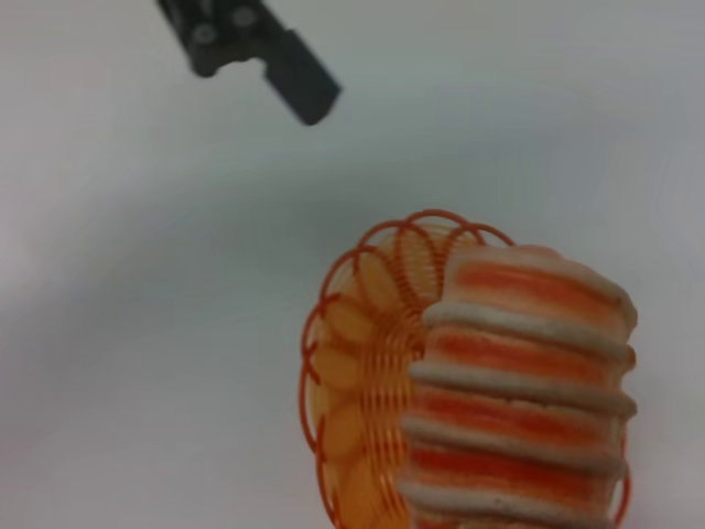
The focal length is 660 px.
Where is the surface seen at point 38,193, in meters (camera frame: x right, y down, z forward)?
(-0.176, -0.040, 0.368)

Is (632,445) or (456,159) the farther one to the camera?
(456,159)

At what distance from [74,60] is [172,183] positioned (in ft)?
0.348

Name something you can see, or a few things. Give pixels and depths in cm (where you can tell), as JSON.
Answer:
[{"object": "basket", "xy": [358, 363], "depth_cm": 33.1}, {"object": "bread", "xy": [519, 386]}]

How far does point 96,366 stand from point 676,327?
0.295m

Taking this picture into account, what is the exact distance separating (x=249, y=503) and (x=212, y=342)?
0.080 metres

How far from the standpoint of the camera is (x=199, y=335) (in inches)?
13.35

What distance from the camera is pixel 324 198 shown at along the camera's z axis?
372 mm

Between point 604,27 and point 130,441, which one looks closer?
point 130,441

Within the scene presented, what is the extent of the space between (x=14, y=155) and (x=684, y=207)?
37.5 centimetres

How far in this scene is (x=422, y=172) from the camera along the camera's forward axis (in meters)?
0.380

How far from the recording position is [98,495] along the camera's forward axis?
30.7 cm

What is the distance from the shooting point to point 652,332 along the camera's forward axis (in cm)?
34.7

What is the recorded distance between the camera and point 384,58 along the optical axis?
41.1 centimetres

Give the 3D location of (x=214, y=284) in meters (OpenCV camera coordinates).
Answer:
(-0.076, 0.010, 0.350)

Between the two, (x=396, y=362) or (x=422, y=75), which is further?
(x=422, y=75)

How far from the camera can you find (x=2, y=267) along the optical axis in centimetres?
35.0

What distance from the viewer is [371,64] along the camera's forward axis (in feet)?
1.344
